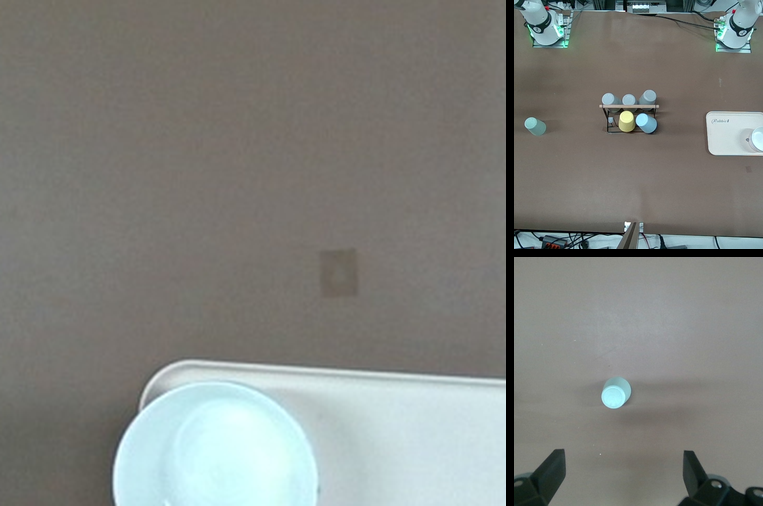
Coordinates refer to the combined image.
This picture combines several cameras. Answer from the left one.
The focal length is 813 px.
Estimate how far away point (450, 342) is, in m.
0.51
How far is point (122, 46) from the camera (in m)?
0.52
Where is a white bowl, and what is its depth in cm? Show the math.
Pixel: (212, 479)
Opposite edges: (113, 482), (316, 482)
Apparent size = 316 - 113 = 203 px
True size ≈ 12.1 cm
Depth = focal length * true size / apparent size = 813 * 12.1 / 203 = 48.5 cm
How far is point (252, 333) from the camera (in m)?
0.52
